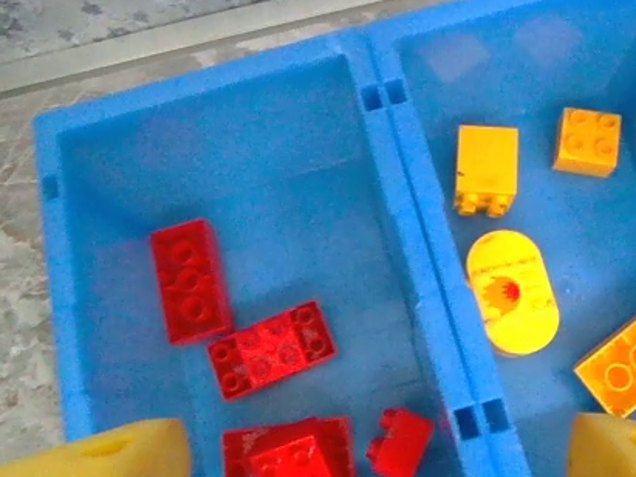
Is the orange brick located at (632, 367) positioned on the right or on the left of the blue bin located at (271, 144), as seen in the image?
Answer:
right
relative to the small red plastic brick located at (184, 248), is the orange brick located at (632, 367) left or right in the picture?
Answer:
right
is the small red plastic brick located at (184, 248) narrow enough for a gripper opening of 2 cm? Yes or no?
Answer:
No
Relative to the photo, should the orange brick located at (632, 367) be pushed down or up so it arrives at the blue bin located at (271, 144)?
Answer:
up
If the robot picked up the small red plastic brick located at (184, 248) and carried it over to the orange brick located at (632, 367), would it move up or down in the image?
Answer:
down
